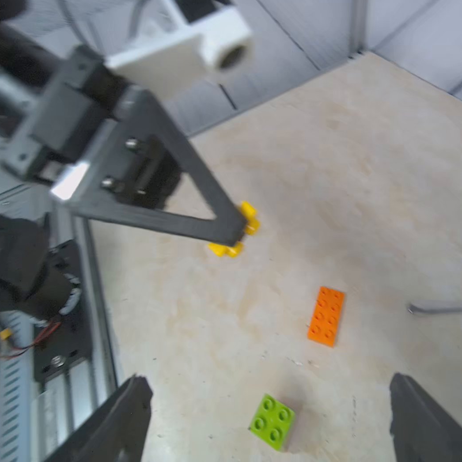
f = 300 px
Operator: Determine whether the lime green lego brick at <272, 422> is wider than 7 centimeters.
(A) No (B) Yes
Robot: (A)
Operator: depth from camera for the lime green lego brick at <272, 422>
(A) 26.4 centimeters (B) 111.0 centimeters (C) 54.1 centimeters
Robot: (A)
